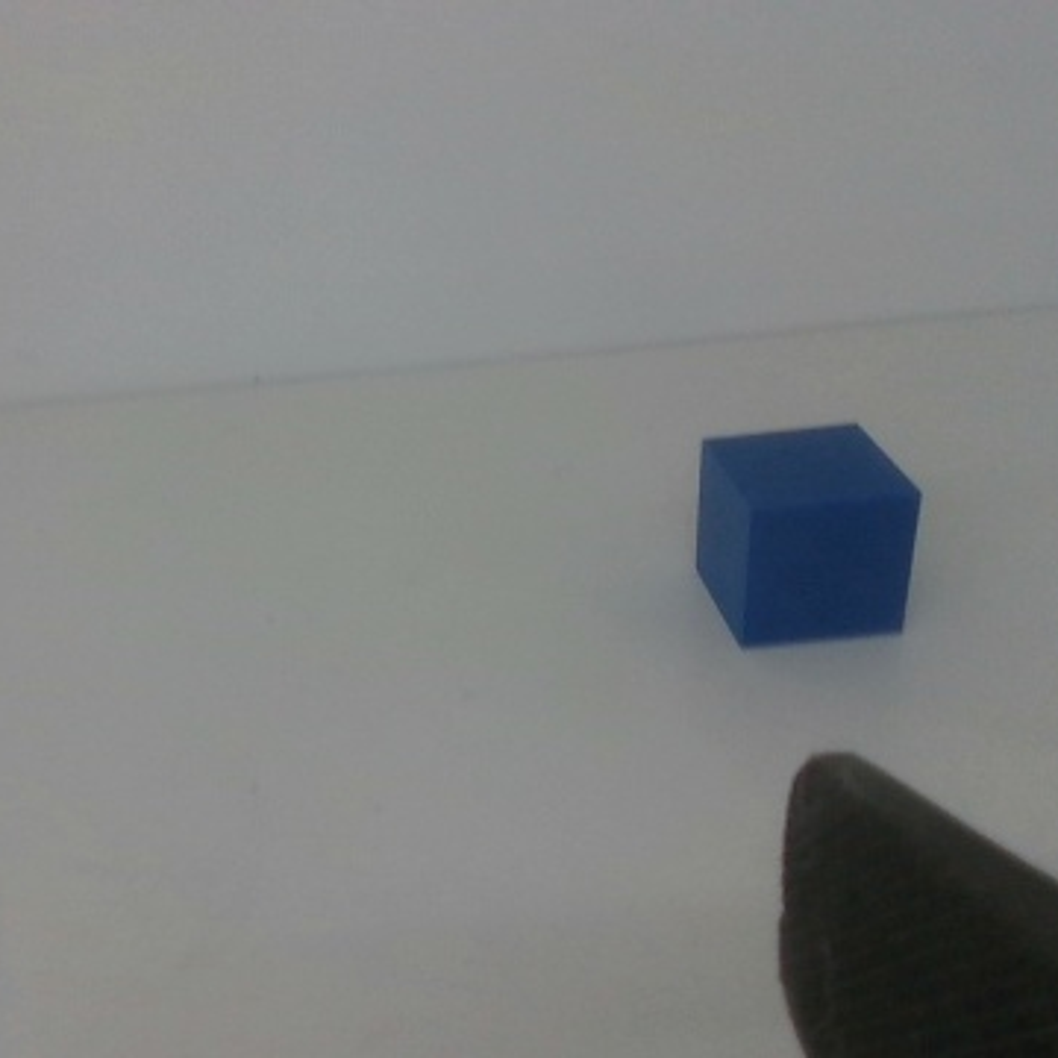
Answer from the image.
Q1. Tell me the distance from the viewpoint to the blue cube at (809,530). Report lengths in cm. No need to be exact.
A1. 38 centimeters from the camera.

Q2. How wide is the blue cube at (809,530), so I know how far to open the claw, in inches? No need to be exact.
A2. I'd put it at 3 inches.

